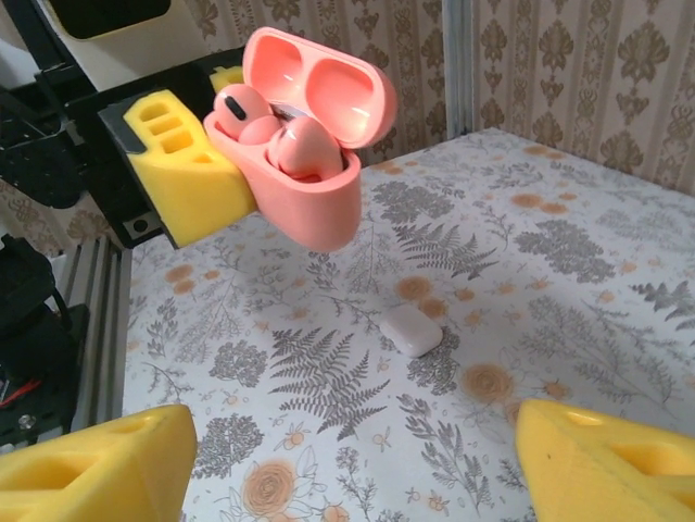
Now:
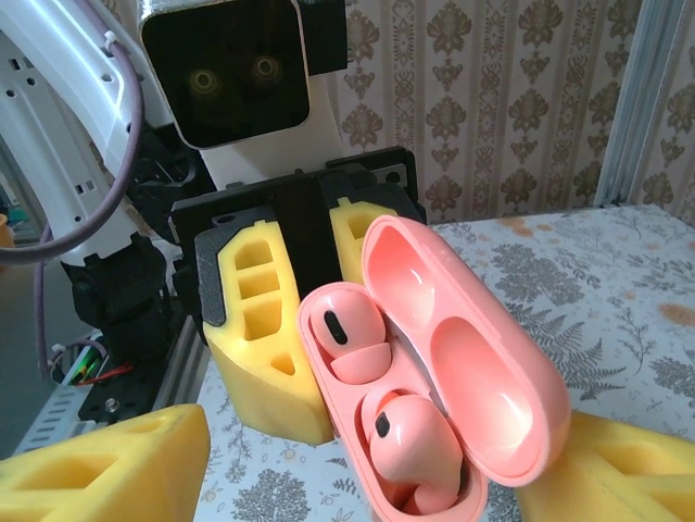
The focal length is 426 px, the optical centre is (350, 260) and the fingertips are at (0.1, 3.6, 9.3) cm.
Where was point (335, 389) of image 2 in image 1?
[245, 150]
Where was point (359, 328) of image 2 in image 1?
[253, 107]
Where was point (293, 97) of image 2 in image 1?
out of view
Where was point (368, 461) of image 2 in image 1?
[278, 170]
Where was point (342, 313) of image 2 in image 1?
[238, 97]
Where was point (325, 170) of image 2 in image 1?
[196, 60]
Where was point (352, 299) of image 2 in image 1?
[244, 89]
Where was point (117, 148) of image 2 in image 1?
out of view
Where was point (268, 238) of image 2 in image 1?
[163, 100]
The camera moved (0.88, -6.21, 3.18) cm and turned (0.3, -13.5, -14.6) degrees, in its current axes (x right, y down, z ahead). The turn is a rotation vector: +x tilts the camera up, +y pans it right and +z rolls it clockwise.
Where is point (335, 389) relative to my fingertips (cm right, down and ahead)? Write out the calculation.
Match in image 1: (245, 150)
Lens distortion: small
Corrected for the turn = (245, 150) rotated by (-0.3, 13.5, 14.6) degrees = (376, 145)
Parallax in y = 145 − 389 = -244 px
Pixels from centre = 145 − 260 = -115 px
Depth = (focal length × move down − pixels from centre × move ahead) / parallax = (426 × (-6.21) − (-115) × 3.18) / (-244) = (-2645.46 − (-365.7)) / (-244) = -2279.76 / (-244) = 9.3 cm
Right of the camera = (x − centre x) × depth / focal length = (335 − 350) × 9.3 / 426 = -0.3 cm
Down from the camera = (y − centre y) × depth / focal length = (389 − 260) × 9.3 / 426 = 2.8 cm
Offset = (right, down, depth) − fingertips = (-0.3, 2.8, 9.3) − (0.1, 3.6, 9.3) = (-0.4, -0.8, 0.0) cm
Between the fingers? yes
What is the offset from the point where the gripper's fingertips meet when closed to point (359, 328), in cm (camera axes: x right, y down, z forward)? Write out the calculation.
Match in image 1: (253, 107)
Lens distortion: small
Corrected for the turn = (253, 107) rotated by (-0.3, 13.5, 14.6) degrees = (394, 105)
Parallax in y = 105 − 328 = -223 px
Pixels from centre = 105 − 260 = -155 px
Depth = (focal length × move down − pixels from centre × move ahead) / parallax = (426 × (-6.21) − (-155) × 3.18) / (-223) = (-2645.46 − (-492.9)) / (-223) = -2152.56 / (-223) = 9.7 cm
Right of the camera = (x − centre x) × depth / focal length = (359 − 350) × 9.7 / 426 = 0.2 cm
Down from the camera = (y − centre y) × depth / focal length = (328 − 260) × 9.7 / 426 = 1.5 cm
Offset = (right, down, depth) − fingertips = (0.2, 1.5, 9.7) − (0.1, 3.6, 9.3) = (0.1, -2.1, 0.4) cm
Between the fingers? maybe
